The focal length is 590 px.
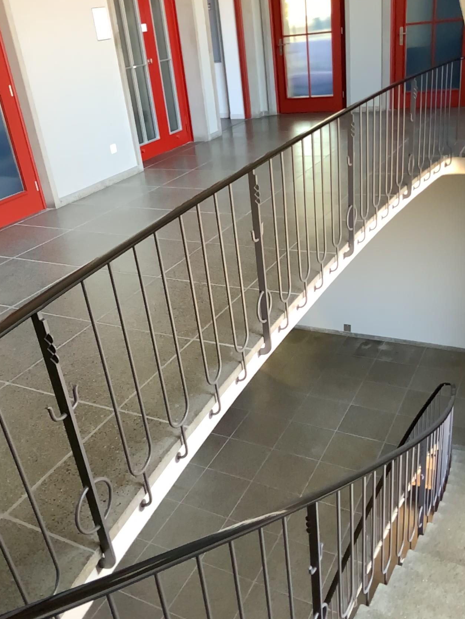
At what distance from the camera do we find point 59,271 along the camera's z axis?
4.32 m

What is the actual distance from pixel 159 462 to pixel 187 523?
0.40m

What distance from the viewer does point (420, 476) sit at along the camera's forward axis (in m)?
3.99

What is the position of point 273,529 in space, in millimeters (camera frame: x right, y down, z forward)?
(140, 752, 1995)

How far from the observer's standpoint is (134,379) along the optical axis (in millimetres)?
2814

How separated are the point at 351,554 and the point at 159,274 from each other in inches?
63.6

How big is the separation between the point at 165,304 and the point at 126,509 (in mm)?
758

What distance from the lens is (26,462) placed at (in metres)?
2.31

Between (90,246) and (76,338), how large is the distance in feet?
5.75

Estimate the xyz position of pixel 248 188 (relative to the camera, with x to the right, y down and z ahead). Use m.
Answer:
(0.07, -0.57, 2.77)

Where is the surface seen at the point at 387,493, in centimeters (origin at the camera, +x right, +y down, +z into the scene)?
(84, 100, 318)

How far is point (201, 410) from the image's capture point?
266cm

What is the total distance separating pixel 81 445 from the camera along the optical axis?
2.37m

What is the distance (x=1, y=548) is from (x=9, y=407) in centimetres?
86

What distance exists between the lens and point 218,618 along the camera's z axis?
5.92 feet

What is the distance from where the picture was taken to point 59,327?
325 cm

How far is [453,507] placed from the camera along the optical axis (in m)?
4.83
